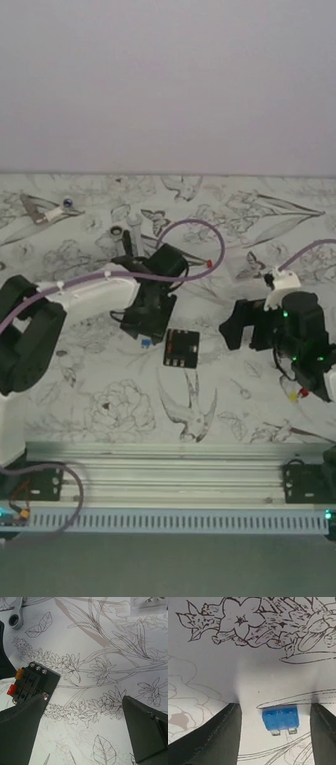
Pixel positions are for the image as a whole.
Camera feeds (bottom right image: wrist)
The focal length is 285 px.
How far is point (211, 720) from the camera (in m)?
0.114
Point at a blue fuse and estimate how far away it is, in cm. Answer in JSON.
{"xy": [279, 718], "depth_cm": 15.2}
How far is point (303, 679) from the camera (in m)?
0.141
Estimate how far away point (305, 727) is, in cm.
16.0
